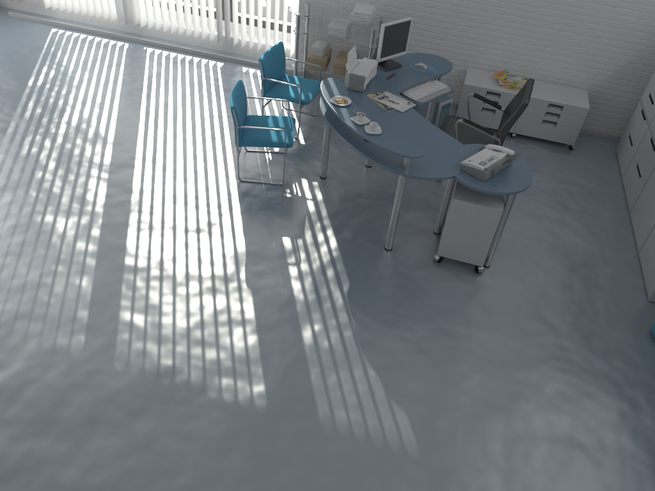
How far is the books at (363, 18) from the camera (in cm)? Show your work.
Opposite edges: (349, 17), (372, 20)
Actual size: about 23.1 cm
Apparent size = sqrt((372 - 349)^2 + (20 - 17)^2) = 23 px
Focal length: about 570 px
Distance = focal length * actual size / apparent size = 570 * 23.1 / 23 = 572.5 cm
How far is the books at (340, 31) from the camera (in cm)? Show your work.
Opposite edges: (328, 31), (350, 32)
Actual size: about 22.9 cm
Apparent size = sqrt((350 - 328)^2 + (32 - 31)^2) = 22 px
Distance = focal length * actual size / apparent size = 570 * 22.9 / 22 = 593.3 cm
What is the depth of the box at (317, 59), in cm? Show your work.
Opposite edges: (307, 59), (331, 59)
Actual size: about 25.6 cm
Apparent size = 331 - 307 = 24 px
Distance = focal length * actual size / apparent size = 570 * 25.6 / 24 = 608.0 cm
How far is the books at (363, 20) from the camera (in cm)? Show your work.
Opposite edges: (349, 16), (372, 20)
Actual size: about 23.4 cm
Apparent size = sqrt((372 - 349)^2 + (20 - 16)^2) = 23 px
Distance = focal length * actual size / apparent size = 570 * 23.4 / 23 = 579.9 cm
